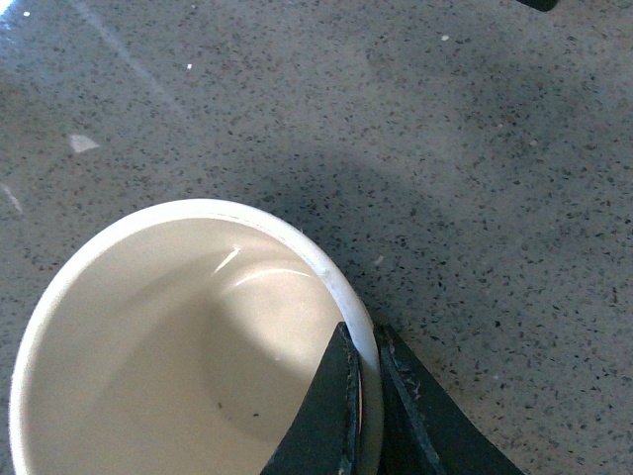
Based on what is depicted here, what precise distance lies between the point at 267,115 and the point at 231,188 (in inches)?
1.74

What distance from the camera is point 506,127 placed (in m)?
0.192

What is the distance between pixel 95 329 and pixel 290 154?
0.124 metres

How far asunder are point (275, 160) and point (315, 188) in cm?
2.6

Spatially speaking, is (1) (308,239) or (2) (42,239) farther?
(2) (42,239)

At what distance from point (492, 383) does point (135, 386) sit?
14.0cm

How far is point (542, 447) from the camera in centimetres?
15.8

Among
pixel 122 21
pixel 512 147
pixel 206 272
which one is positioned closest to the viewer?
pixel 206 272

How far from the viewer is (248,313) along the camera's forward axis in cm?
16.2

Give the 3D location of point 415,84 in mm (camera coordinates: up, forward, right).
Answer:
(82, 203, 51)

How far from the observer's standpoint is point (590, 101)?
189mm

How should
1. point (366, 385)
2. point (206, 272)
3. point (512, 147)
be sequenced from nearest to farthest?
point (366, 385)
point (206, 272)
point (512, 147)

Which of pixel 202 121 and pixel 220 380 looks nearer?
pixel 220 380

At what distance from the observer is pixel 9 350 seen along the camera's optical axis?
20.2cm

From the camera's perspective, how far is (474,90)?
0.199 m

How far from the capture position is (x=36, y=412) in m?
0.098

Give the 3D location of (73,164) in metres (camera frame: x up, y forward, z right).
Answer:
(0.044, 0.222, -0.138)

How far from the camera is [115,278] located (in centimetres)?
11.1

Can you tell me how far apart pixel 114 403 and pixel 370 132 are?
16.0 cm

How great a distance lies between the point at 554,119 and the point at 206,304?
18.4 cm

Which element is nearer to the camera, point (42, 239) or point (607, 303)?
point (607, 303)

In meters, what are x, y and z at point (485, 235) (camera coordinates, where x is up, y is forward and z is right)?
(0.003, 0.181, 0.077)

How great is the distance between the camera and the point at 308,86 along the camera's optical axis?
21.1 centimetres
